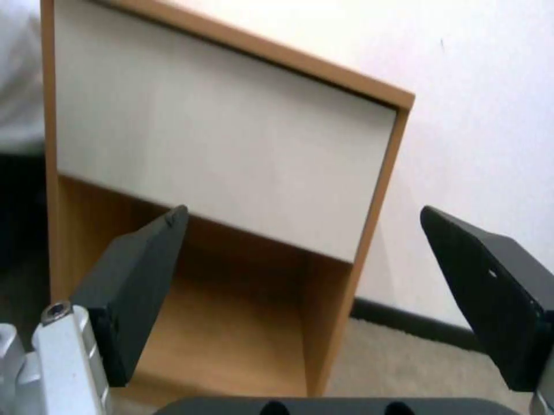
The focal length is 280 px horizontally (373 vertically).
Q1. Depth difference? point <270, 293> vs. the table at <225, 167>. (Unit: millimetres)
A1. Close to 325 millimeters.

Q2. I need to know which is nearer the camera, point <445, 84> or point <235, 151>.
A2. Point <235, 151>, I think.

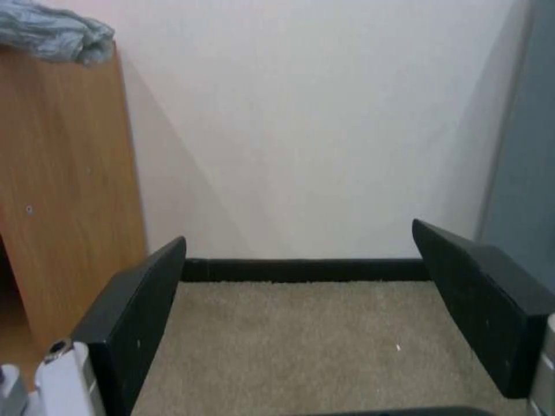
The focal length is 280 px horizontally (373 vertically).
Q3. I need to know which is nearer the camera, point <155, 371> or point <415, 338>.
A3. Point <155, 371>, I think.

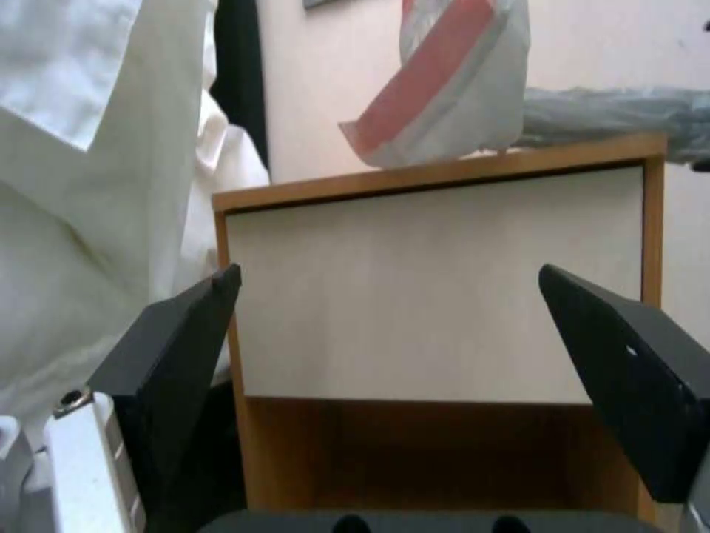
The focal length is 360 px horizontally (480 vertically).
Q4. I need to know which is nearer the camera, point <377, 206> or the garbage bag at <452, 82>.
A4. The garbage bag at <452, 82>, I think.

